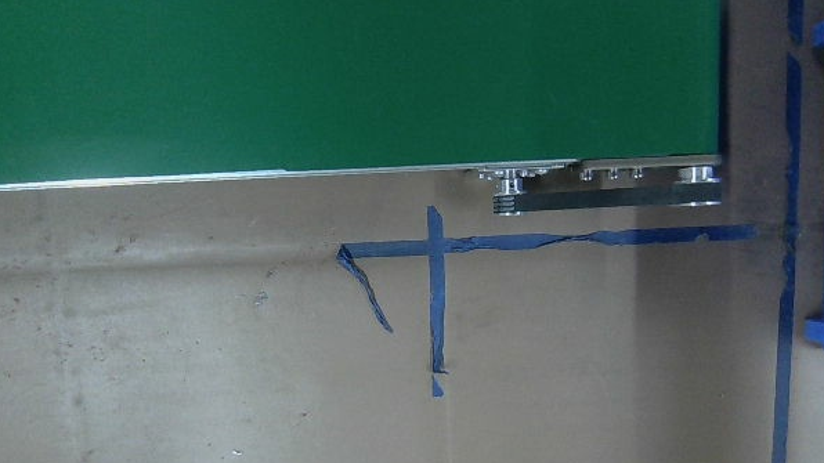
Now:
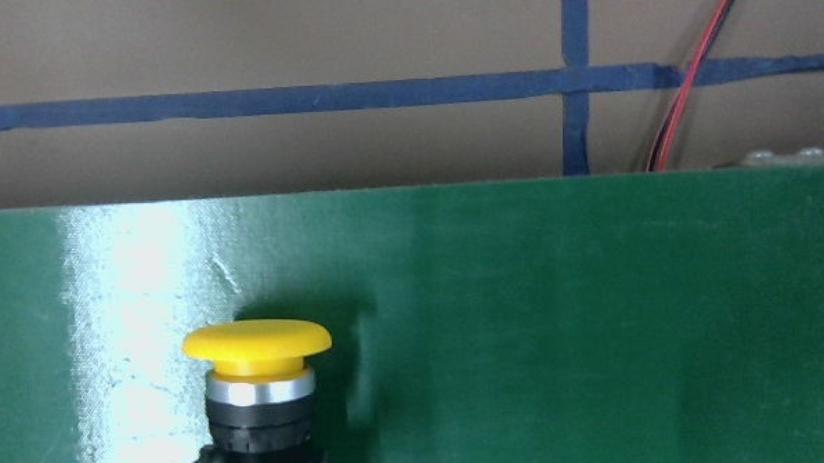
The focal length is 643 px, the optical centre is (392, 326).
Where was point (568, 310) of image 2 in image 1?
out of view
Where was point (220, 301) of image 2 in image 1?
out of view
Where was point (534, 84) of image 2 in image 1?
out of view
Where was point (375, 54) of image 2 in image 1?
out of view
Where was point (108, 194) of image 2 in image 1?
out of view
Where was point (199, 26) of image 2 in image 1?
out of view
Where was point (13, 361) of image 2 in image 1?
out of view
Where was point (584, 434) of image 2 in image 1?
[412, 26]
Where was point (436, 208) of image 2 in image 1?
out of view
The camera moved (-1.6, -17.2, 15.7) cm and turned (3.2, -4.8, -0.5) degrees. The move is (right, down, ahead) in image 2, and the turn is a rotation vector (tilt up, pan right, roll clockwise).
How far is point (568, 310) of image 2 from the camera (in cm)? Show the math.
Same point in image 1: out of view, so can't triangulate
Depth by eye ≈ 18.8 cm
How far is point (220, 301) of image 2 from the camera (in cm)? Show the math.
Same point in image 1: out of view, so can't triangulate
Depth by eye ≈ 19.4 cm
